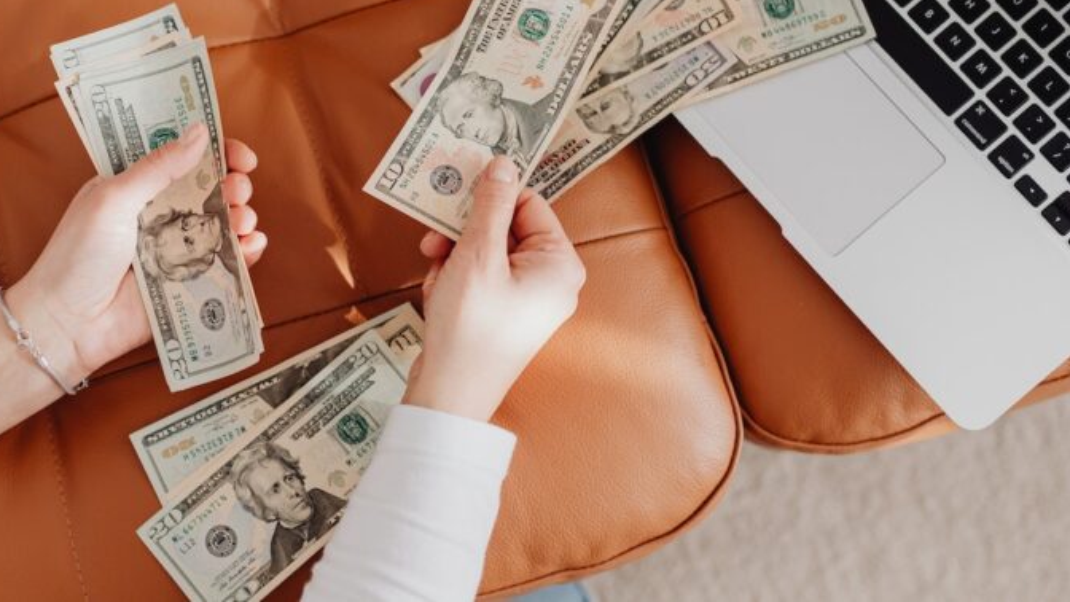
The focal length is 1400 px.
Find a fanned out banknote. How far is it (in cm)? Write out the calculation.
Position in the image: (185, 215)
Opposite edges: (121, 24), (223, 375)
Apparent size = √((223 − 121)² + (375 − 24)²) = 366 px
True size ≈ 15.8 cm
Distance from the camera = focal length × true size ÷ apparent size = 1400 × 15.8 ÷ 366 = 60.4 cm
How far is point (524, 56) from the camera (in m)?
0.619
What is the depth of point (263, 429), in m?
0.606
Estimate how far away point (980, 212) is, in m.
0.594
